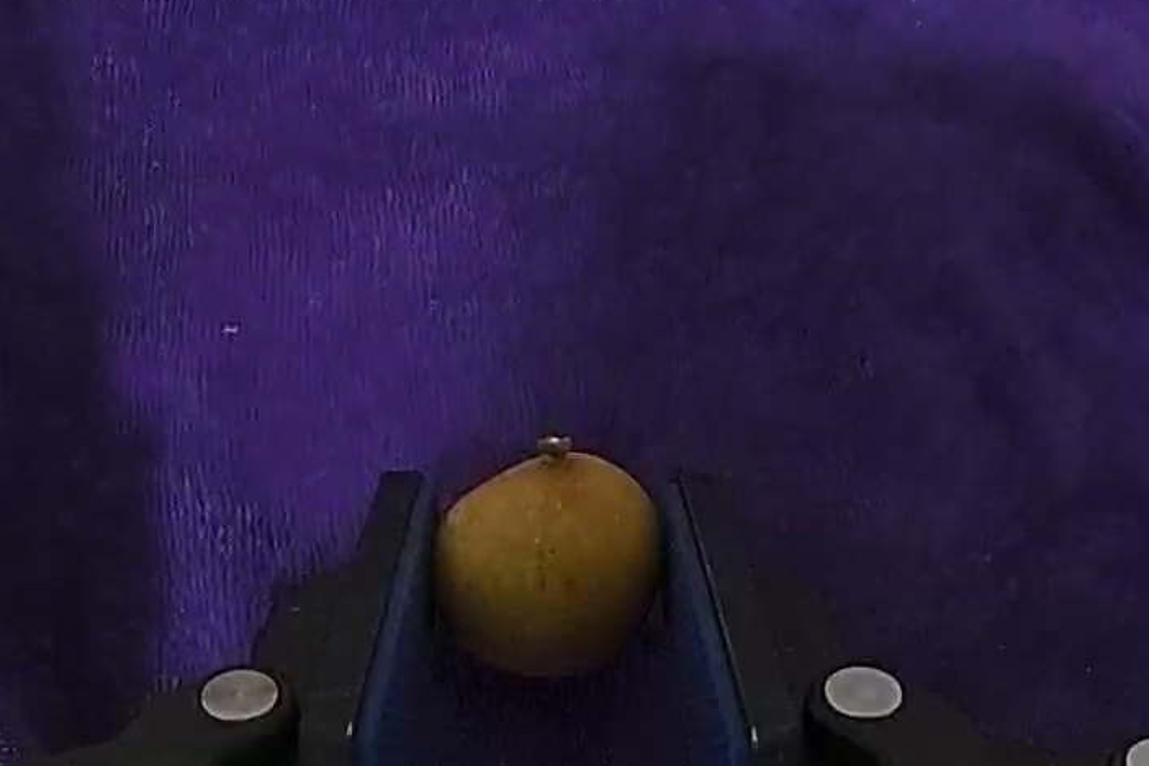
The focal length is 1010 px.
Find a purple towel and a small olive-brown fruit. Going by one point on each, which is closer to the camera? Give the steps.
Purple towel: at (644, 161), depth ≈ 16.7 cm
Small olive-brown fruit: at (545, 562), depth ≈ 10.7 cm
Compare the depths: 10.7 < 16.7
Answer: small olive-brown fruit
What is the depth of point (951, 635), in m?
0.130
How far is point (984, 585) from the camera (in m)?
0.135
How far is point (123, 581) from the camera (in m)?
0.119
